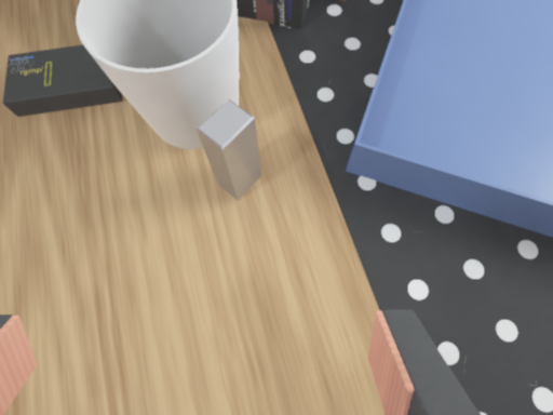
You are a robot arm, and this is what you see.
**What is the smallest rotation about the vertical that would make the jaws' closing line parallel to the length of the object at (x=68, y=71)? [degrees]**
9

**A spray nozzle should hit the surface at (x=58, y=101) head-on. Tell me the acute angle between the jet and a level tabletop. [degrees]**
1

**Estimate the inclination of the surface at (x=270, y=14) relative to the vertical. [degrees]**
0

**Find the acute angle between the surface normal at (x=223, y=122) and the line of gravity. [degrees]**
0

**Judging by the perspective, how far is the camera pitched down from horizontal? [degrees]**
69

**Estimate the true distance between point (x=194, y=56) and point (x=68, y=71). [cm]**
12

